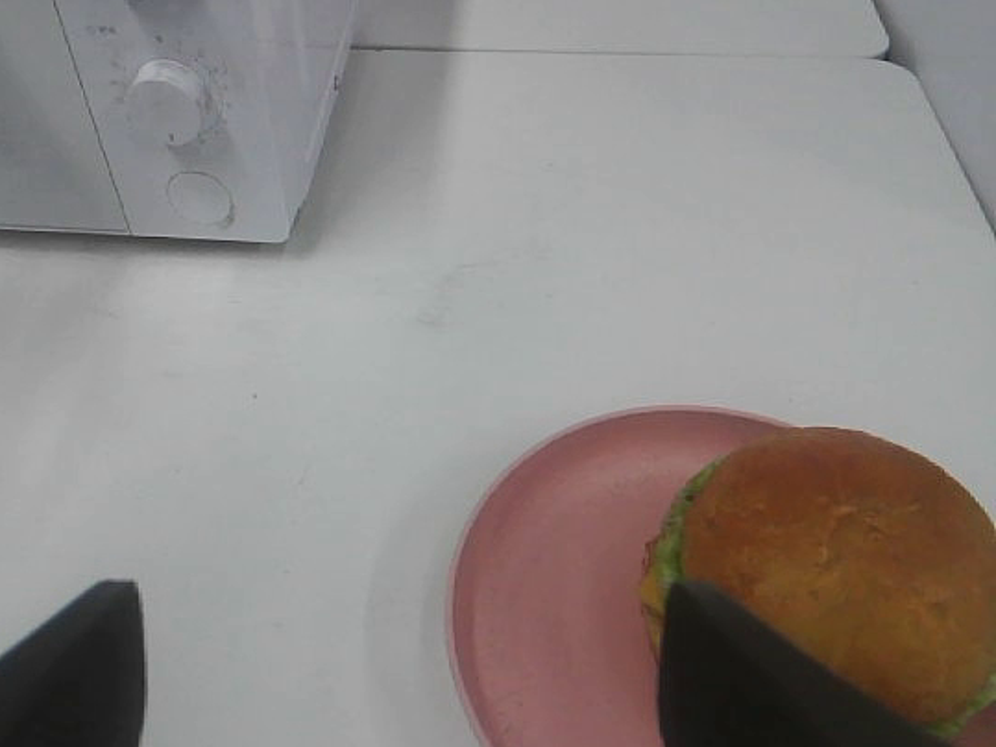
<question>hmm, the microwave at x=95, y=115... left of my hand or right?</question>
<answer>left</answer>
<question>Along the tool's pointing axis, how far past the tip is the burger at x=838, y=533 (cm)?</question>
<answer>approx. 14.2 centimetres</answer>
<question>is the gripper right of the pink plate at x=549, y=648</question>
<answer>no</answer>
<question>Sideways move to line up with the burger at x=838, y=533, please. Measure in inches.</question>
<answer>right by 5.2 inches</answer>
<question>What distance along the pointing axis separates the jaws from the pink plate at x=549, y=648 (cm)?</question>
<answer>approx. 20.0 centimetres</answer>
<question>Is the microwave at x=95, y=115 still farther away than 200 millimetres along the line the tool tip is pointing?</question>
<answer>yes</answer>
